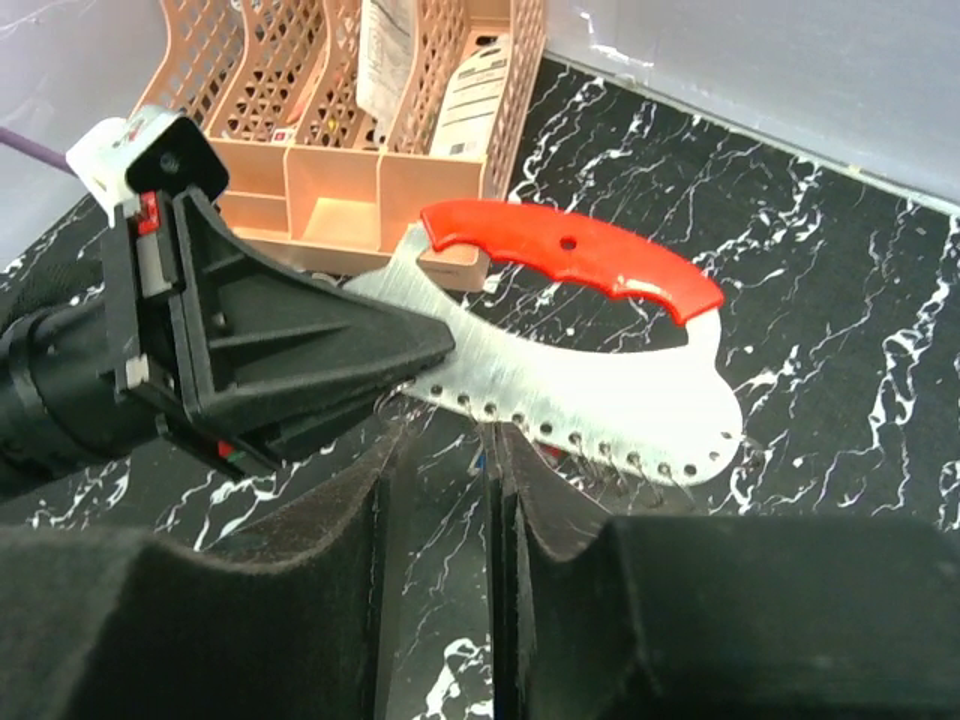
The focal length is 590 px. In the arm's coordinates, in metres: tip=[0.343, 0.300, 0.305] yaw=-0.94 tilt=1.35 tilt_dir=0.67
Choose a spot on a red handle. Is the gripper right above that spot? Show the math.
Red handle: pixel (575, 248)
Going straight down, the gripper lands at: (524, 574)
Error right in the picture ≈ 0.038 m
Error up in the picture ≈ 0.080 m
Picture right, in the arm's axes = (cos(yaw), sin(yaw)) = (cos(-0.94), sin(-0.94)) = (0.590, -0.808)
Picture up, in the arm's axes = (-sin(yaw), cos(yaw)) = (0.808, 0.590)
Move = error right * picture right + error up * picture up = 0.038 * (0.590, -0.808) + 0.080 * (0.808, 0.590) = (0.087, 0.016) m
Target = tip + move = (0.343, 0.300) + (0.087, 0.016) = (0.430, 0.316) m
Distance to move = sqrt(0.087^2 + 0.016^2) = 0.088 m
Lined up (within 0.02 m)? 0.088 >= 0.02, so no
